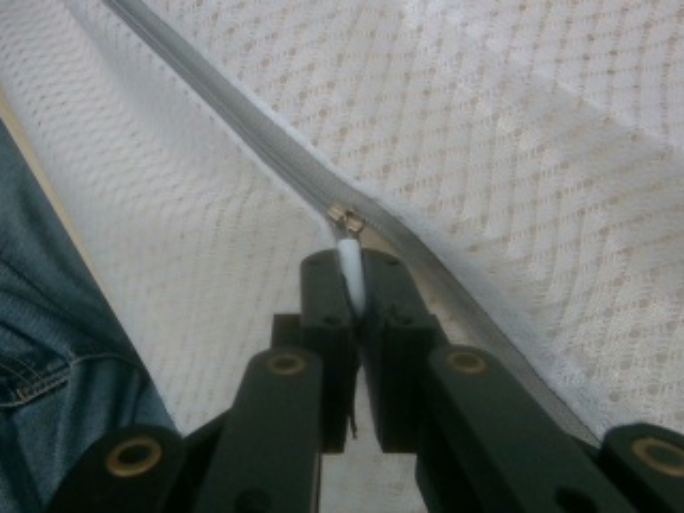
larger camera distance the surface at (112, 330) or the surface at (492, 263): surface at (112, 330)
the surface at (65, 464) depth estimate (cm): 22.4
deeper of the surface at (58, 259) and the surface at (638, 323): surface at (58, 259)
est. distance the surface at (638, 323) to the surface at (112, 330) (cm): 26.9
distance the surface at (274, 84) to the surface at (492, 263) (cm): 9.7
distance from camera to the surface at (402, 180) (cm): 14.7
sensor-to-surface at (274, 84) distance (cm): 16.4
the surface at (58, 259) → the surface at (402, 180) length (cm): 22.4
